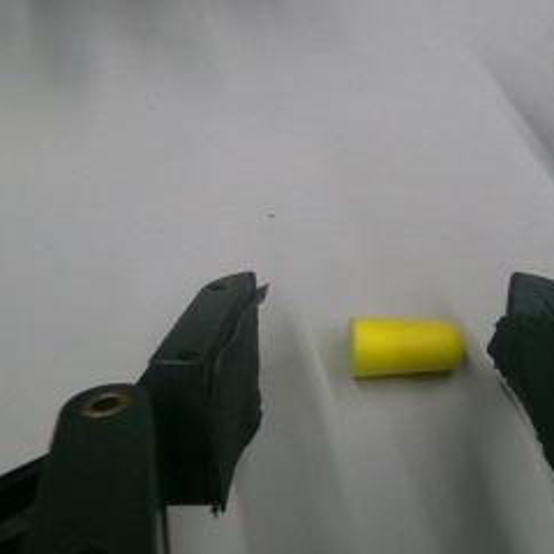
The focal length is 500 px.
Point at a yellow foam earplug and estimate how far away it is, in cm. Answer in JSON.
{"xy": [398, 347], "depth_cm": 10.1}
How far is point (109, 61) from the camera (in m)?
0.163
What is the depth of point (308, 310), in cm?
11.7
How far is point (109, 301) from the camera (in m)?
0.117
